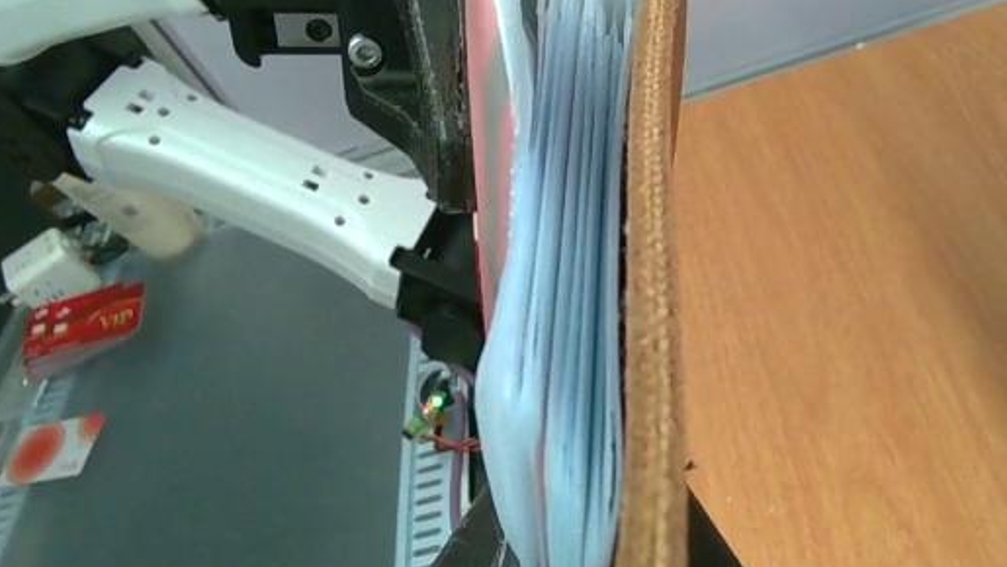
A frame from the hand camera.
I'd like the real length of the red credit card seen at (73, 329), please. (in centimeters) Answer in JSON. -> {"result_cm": 11.5}
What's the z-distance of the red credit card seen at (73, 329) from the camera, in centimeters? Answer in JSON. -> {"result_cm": 67.3}
